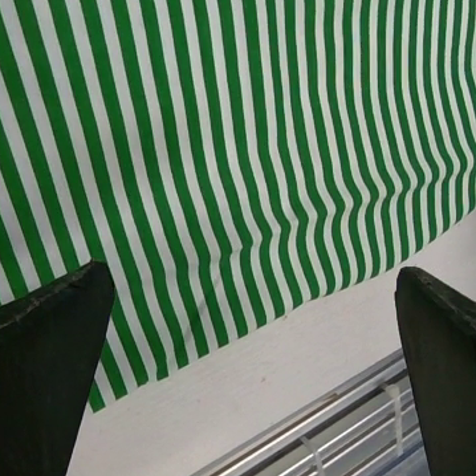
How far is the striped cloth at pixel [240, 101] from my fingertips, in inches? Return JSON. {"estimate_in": 3.3}
